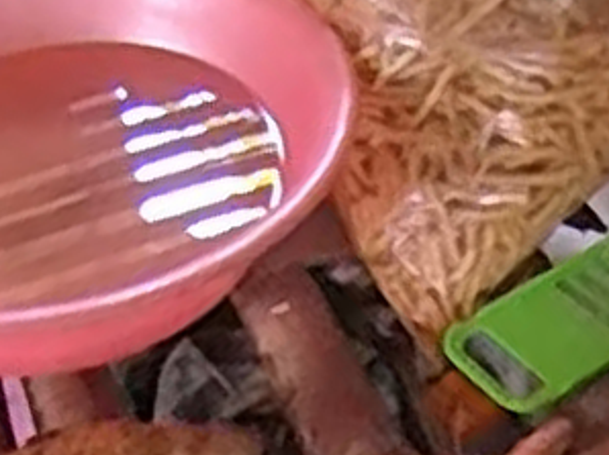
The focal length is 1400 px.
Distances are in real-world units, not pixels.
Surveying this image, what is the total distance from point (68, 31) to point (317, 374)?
1.090 feet

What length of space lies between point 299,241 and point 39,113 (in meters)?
0.230

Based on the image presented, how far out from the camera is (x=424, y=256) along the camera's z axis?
36.14 inches

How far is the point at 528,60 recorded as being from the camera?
894 mm

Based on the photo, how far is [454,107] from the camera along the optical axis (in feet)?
2.945

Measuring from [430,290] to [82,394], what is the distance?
0.771 feet

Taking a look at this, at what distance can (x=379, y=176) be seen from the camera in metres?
0.933

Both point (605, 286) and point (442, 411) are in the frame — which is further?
point (442, 411)

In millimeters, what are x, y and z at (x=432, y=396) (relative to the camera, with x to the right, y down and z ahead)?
(111, 148, 1241)

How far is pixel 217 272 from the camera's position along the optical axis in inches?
30.50

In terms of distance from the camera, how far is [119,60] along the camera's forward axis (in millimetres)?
1041

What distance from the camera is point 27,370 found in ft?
2.748

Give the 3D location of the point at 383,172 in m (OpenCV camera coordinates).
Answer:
(0.052, -0.037, 0.932)

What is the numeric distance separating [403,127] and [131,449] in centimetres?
28.6

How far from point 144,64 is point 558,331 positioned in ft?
1.210

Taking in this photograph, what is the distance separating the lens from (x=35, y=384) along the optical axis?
862mm

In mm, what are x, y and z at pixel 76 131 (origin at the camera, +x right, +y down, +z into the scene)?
(-174, -73, 1056)

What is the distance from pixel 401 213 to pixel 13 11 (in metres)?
0.332

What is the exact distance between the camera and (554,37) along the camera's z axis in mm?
894
